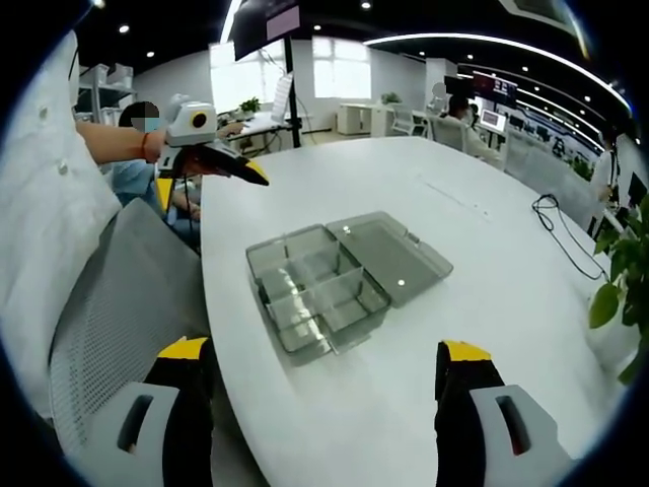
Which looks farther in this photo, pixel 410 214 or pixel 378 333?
pixel 410 214

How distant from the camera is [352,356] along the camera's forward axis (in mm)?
203

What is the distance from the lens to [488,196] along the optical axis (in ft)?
1.596

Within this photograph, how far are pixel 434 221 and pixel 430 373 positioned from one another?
0.297 meters

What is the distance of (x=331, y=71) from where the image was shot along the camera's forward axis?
3.736 metres

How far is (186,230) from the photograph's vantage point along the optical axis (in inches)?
33.73

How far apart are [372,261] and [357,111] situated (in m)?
4.882

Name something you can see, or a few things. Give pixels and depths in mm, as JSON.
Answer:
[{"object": "box", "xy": [319, 290], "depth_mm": 218}]

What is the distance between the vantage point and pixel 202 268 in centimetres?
31.0

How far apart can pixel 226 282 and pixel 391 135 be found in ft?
12.746

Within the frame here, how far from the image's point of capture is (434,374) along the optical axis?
0.574 ft

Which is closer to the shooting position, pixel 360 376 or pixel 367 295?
pixel 360 376

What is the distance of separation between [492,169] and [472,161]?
0.107 m

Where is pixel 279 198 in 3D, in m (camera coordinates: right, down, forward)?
(-0.104, -0.114, 0.472)

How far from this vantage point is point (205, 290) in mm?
273

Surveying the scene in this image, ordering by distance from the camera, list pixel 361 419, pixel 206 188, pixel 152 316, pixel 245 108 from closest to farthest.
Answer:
pixel 361 419, pixel 152 316, pixel 206 188, pixel 245 108

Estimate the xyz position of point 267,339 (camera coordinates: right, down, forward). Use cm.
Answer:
(-6.5, 10.2, 22.0)

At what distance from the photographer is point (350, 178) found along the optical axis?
549mm
